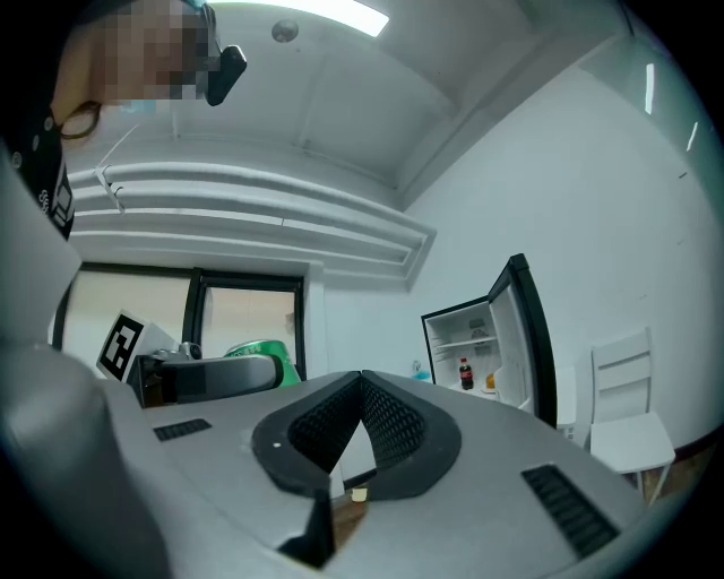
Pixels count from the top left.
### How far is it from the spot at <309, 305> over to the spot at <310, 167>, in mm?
1530 mm

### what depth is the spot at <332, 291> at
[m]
1.385 m

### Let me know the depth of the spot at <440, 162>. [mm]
1377 mm

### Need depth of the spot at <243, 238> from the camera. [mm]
1194 mm

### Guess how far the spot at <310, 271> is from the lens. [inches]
50.3 in

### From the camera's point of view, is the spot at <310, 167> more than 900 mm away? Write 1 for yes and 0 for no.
1

